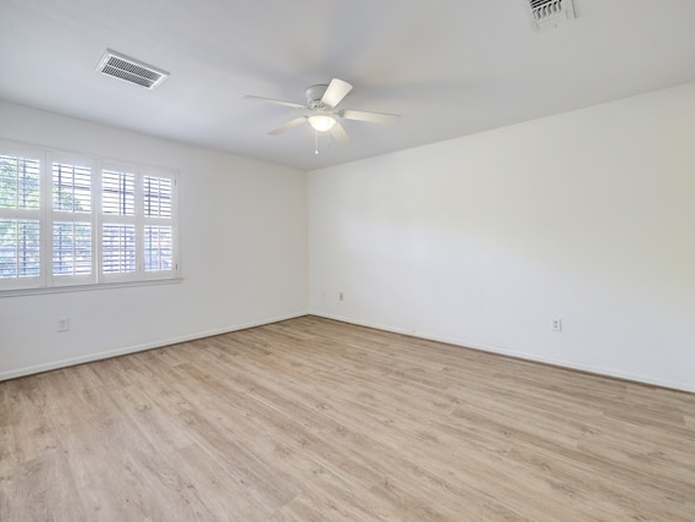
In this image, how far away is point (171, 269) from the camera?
403 cm

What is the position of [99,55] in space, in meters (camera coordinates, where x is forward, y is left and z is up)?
(2.19, 1.69, 1.40)

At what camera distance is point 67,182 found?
10.7 feet

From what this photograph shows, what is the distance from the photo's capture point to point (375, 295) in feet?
15.5

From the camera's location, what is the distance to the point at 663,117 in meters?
2.58

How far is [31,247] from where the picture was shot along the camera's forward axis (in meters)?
3.08

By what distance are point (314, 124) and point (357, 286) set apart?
111 inches

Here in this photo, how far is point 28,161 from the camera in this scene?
10.1ft

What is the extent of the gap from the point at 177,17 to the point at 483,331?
12.6 ft

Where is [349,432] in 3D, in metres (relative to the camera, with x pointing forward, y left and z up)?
(2.09, -0.02, -1.14)

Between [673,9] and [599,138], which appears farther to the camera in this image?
[599,138]

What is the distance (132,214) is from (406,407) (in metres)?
3.61

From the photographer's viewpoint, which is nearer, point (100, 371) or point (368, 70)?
point (368, 70)

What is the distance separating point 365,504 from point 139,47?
301 cm

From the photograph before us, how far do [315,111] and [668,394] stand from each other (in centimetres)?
368

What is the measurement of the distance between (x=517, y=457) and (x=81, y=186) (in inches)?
177

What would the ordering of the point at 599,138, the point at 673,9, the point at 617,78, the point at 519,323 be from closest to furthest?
the point at 673,9 < the point at 617,78 < the point at 599,138 < the point at 519,323

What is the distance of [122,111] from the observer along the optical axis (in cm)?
311

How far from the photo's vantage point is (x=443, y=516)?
1.42 m

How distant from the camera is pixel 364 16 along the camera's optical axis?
1802 millimetres

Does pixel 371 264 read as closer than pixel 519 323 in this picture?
No

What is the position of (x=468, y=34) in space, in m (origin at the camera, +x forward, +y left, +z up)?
(1.94, -0.76, 1.40)

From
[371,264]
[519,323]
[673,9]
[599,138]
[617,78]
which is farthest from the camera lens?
[371,264]
